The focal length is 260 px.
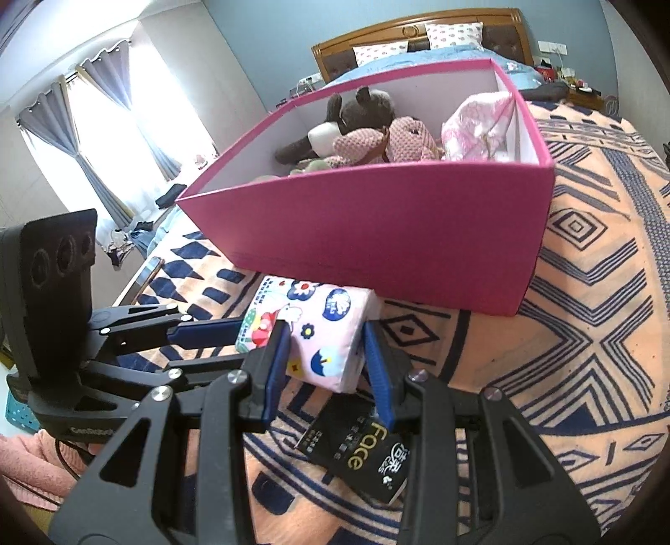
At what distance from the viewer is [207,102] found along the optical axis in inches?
78.48

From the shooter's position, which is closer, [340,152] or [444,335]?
[444,335]

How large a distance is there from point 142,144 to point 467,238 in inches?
106.69

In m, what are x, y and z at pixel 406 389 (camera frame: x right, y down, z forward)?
(0.027, 0.041, 0.073)

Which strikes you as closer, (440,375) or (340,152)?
(440,375)

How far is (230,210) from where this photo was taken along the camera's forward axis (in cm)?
17.9

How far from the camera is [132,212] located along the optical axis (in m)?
1.849

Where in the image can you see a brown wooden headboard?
(418, 31)

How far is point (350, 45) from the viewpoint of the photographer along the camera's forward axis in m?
1.522

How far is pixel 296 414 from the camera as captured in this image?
0.488 ft

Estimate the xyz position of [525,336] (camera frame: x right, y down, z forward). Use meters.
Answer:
(0.121, 0.044, 0.115)

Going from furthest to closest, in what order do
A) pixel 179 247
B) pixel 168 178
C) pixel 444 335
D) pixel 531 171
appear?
pixel 168 178, pixel 179 247, pixel 444 335, pixel 531 171

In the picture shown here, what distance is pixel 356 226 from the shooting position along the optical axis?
130 millimetres

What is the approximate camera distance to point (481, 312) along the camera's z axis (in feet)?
0.451

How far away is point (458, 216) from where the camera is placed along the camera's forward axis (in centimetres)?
9.4

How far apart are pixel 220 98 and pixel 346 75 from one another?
4.604ft

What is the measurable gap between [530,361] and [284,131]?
37.4 cm

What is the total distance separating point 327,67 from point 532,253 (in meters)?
2.401
